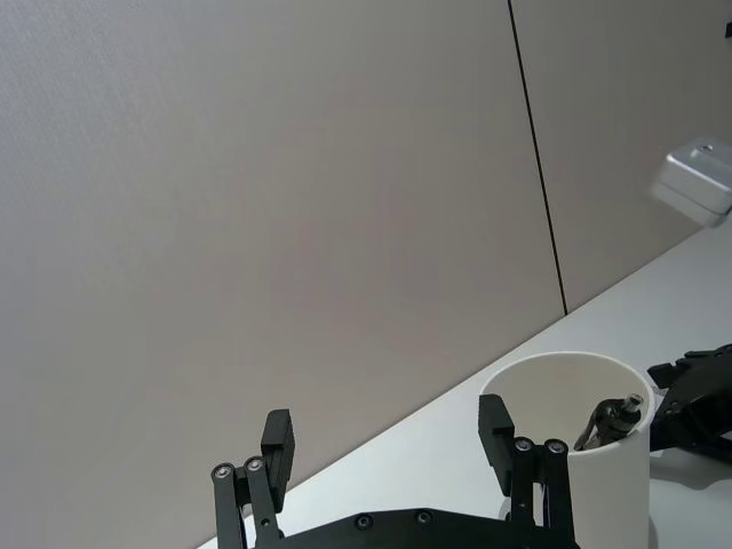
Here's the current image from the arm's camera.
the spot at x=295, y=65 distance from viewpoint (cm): 35.4
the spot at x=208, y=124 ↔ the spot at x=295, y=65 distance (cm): 8.4
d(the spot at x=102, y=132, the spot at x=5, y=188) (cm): 6.7
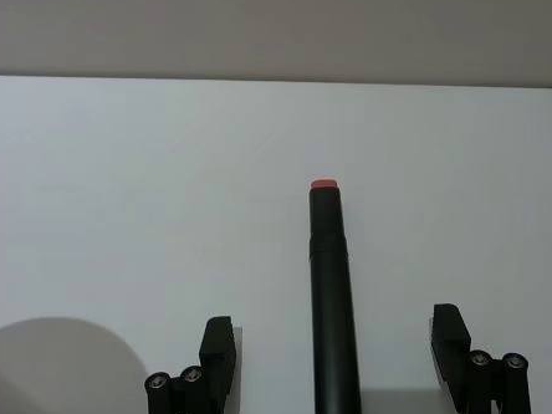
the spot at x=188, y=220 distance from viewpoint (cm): 22.8
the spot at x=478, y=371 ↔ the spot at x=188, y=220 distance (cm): 13.9
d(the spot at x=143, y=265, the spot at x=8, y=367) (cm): 6.1
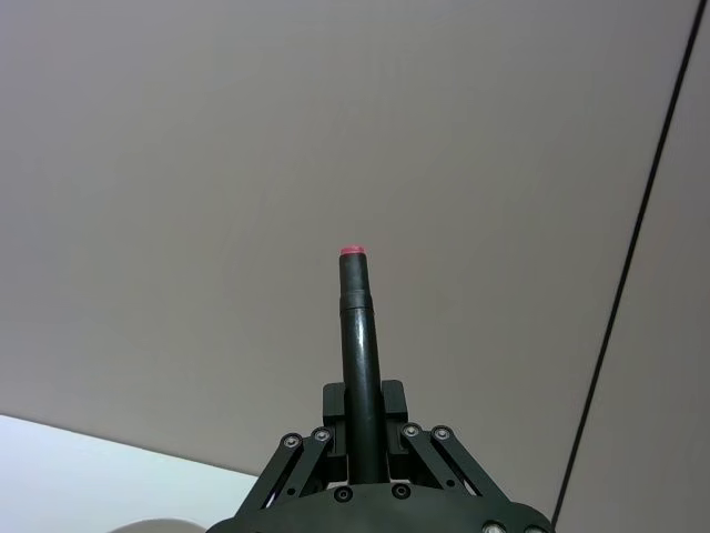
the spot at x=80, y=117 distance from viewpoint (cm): 35.0
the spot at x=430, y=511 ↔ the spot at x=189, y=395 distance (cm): 35.4
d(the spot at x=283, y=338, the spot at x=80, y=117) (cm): 24.3
